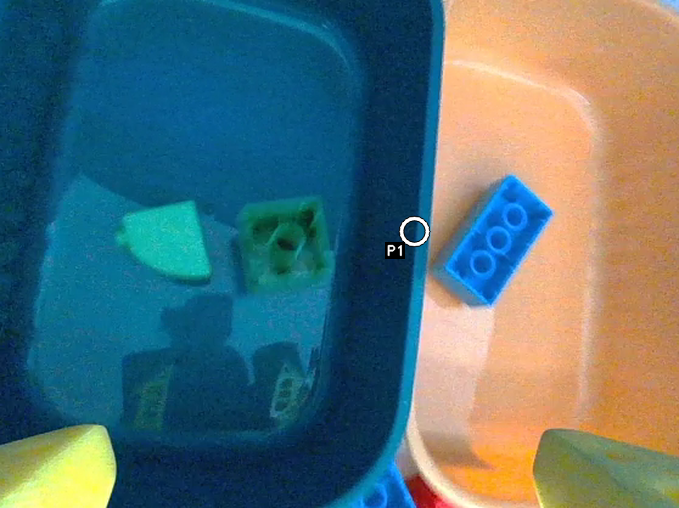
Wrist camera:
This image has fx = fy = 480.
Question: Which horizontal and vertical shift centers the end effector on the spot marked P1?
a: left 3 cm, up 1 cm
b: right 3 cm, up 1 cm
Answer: b

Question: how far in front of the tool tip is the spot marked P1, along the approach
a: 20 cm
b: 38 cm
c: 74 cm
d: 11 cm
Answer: d

